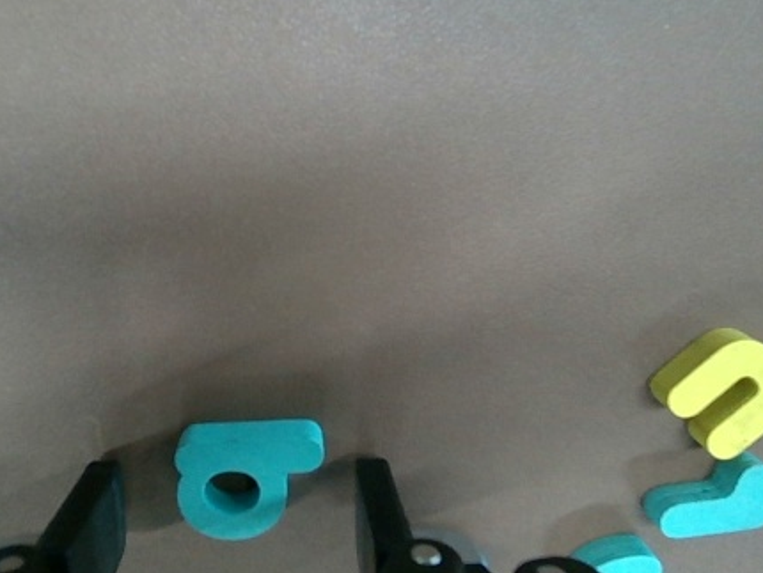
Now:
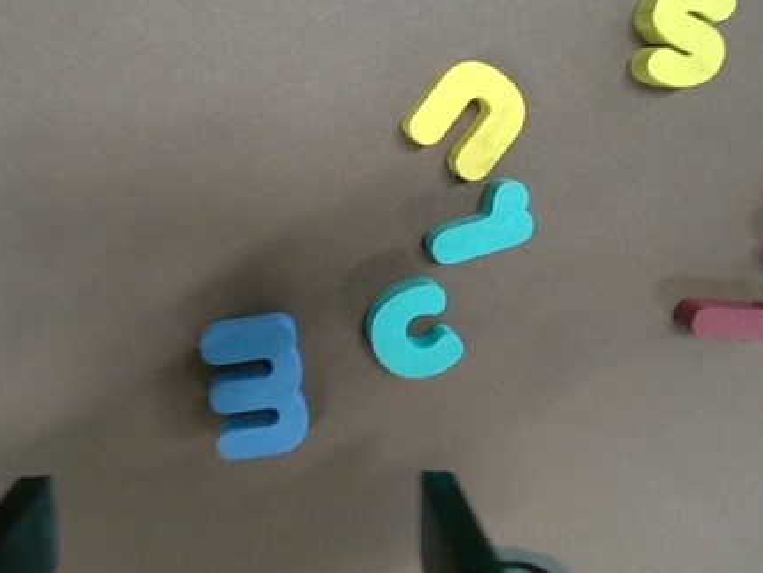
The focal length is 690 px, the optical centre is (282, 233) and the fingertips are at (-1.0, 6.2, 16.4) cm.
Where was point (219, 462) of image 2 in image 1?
out of view
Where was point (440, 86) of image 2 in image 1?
[713, 359]
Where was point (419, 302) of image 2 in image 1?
[633, 570]
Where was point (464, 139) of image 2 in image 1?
[723, 415]
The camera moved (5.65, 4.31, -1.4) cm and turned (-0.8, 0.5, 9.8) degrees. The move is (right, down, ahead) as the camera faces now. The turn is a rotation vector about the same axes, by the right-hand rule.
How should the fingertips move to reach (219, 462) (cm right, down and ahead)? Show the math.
Match in image 1: out of view, so can't triangulate
Estimated depth ≈ 18.6 cm
Right of the camera = (x − centre x) × depth ÷ focal length = (219 − 282) × 18.6 ÷ 690 = -1.7 cm
Down from the camera = (y − centre y) × depth ÷ focal length = (462 − 233) × 18.6 ÷ 690 = 6.2 cm
From the fingertips = (right, down, depth) − fingertips = (-1.7, 6.2, 18.6) − (-1.0, 6.2, 16.4) = (-0.7, 0.0, 2.2) cm
If I closed now, would that point be between the fingertips? no
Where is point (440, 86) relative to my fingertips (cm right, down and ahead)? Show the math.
Match in image 1: (713, 359)
Lens distortion: small
With the camera's turn undone = (713, 359) rotated by (0.8, -0.5, -9.8) degrees = (718, 274)
Disparity in x = 718 − 440 = 278 px
Pixels from centre = 718 − 282 = 436 px
Depth = (focal length × move right − pixels from centre × move ahead) ÷ disparity = (690 × 5.65 − 436 × (-1.4)) ÷ 278 = (3898.5 − (-610.4)) ÷ 278 = 4508.9 ÷ 278 = 16.2 cm
Right of the camera = (x − centre x) × depth ÷ focal length = (440 − 282) × 16.2 ÷ 690 = 3.7 cm
Down from the camera = (y − centre y) × depth ÷ focal length = (86 − 233) × 16.2 ÷ 690 = -3.5 cm
From the fingertips = (right, down, depth) − fingertips = (3.7, -3.5, 16.2) − (-1.0, 6.2, 16.4) = (4.7, -9.7, -0.2) cm
If I closed now, would that point be between the fingertips? no
